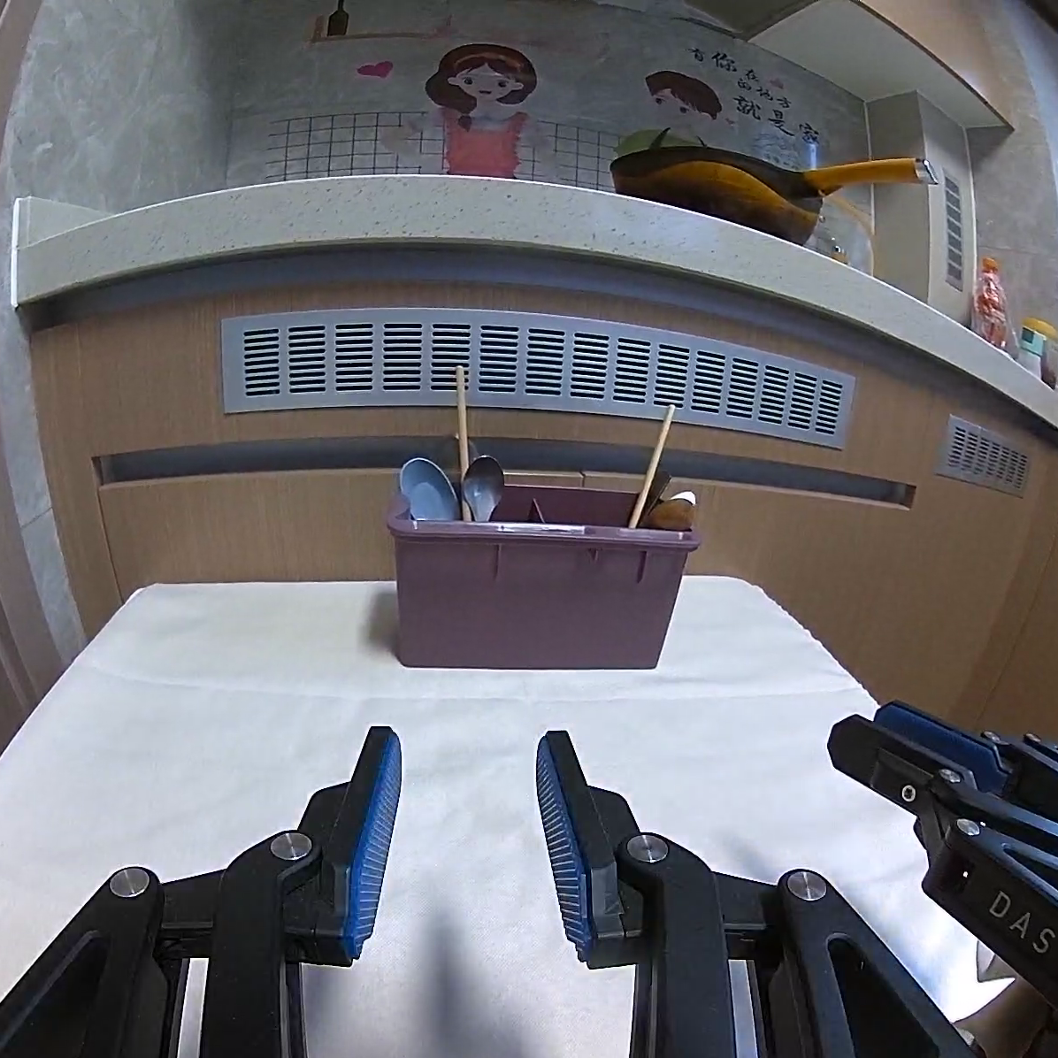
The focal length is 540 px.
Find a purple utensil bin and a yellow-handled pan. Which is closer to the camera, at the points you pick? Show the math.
Purple utensil bin: pixel (568, 593), depth ≈ 32.6 cm
Yellow-handled pan: pixel (730, 185), depth ≈ 44.9 cm
Compare the depths: 32.6 < 44.9
Closer: purple utensil bin
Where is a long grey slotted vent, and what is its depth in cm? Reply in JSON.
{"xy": [352, 356], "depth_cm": 38.2}
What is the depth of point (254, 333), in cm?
36.3
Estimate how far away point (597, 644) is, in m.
0.347
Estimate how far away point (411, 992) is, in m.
0.163
